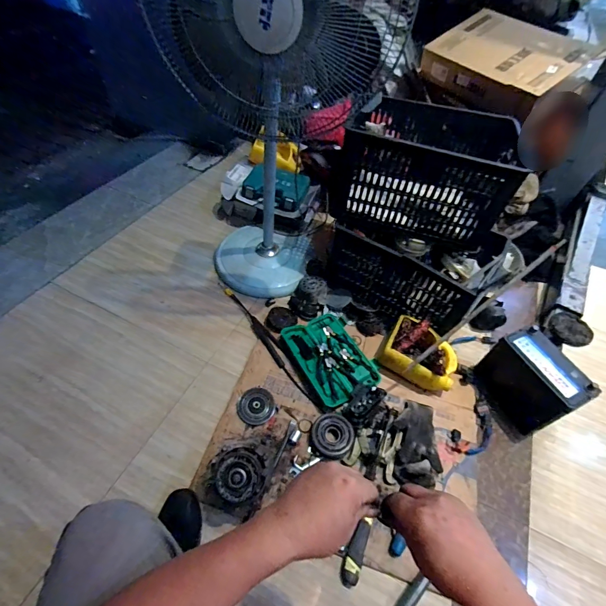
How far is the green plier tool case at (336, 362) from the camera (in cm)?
105.5
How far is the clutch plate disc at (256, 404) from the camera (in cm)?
94.1
